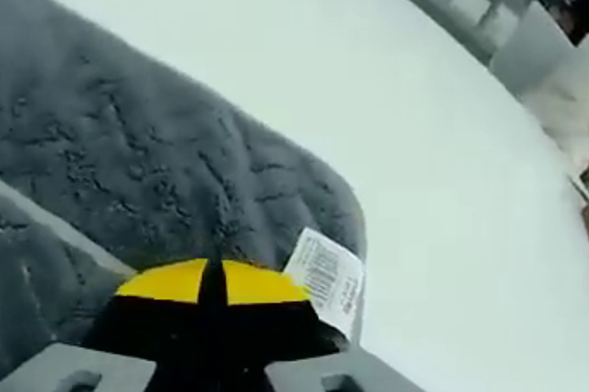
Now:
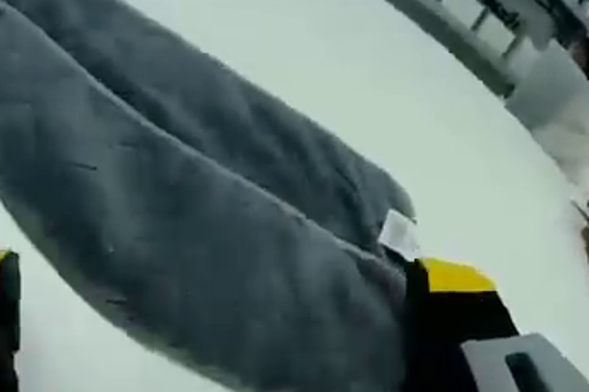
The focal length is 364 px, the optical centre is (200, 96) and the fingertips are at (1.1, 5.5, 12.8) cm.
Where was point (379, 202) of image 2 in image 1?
[289, 223]
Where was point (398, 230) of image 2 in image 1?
[320, 269]
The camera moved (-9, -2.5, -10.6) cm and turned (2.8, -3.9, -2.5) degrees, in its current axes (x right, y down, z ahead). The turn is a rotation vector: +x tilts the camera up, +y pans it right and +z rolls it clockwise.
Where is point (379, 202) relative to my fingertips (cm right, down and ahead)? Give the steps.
Match in image 1: (289, 223)
Lens distortion: too large to triangulate
Estimated depth ≈ 24.8 cm
Right of the camera ≈ 13.8 cm
Down from the camera ≈ 8.2 cm
From the fingertips = (right, down, depth) - fingertips = (13.8, 8.2, 24.8) - (1.1, 5.5, 12.8) = (12.7, 2.7, 12.0) cm
Would the fingertips close on that exact spot? no
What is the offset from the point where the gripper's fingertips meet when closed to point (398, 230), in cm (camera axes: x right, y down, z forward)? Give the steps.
Match in image 1: (320, 269)
Lens distortion: too large to triangulate
Estimated depth ≈ 23.4 cm
Right of the camera ≈ 15.1 cm
Down from the camera ≈ 10.2 cm
From the fingertips = (right, down, depth) - fingertips = (15.1, 10.2, 23.4) - (1.1, 5.5, 12.8) = (14.0, 4.7, 10.6) cm
Would the fingertips close on that exact spot? no
